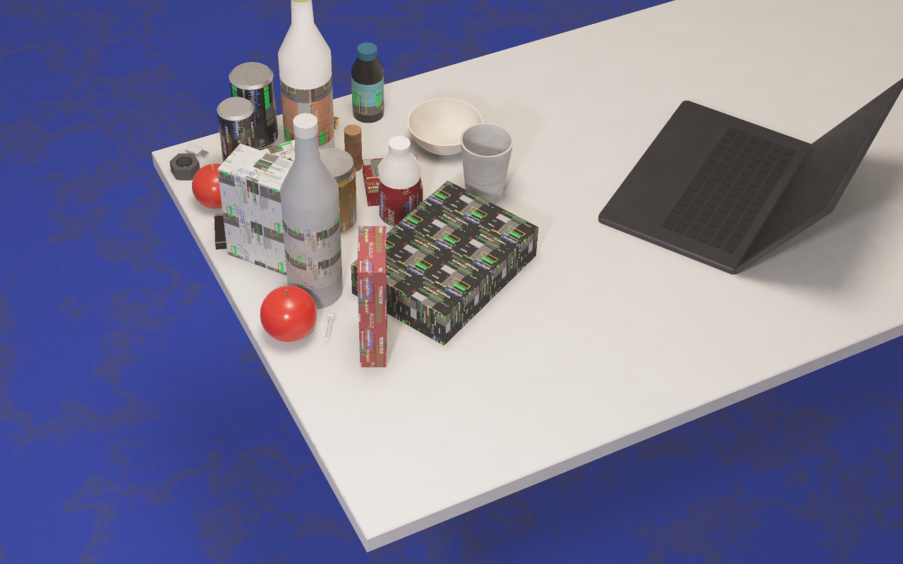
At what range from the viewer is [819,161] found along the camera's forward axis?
6.996 ft

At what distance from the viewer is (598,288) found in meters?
2.047

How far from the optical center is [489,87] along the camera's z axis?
2.360 m

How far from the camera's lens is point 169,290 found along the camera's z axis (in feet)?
10.020

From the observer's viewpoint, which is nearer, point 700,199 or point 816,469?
point 700,199

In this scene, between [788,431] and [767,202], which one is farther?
[788,431]

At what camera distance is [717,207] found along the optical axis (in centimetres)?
215.4

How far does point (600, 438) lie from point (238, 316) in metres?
0.531

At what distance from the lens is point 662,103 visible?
7.686 feet

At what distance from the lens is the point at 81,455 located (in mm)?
2746

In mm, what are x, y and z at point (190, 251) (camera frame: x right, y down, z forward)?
(-561, -66, 3136)

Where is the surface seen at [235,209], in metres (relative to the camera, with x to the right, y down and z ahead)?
(-0.296, -0.100, 2.001)

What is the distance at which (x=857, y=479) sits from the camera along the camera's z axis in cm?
275.1

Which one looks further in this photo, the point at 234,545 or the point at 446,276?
the point at 234,545

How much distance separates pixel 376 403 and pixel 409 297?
15.3 cm

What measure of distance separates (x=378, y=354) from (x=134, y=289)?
1274 mm

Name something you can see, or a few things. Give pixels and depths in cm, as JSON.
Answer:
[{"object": "bottle", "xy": [398, 182], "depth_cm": 204.3}, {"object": "box", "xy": [372, 295], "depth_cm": 183.6}]

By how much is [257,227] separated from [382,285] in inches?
10.56
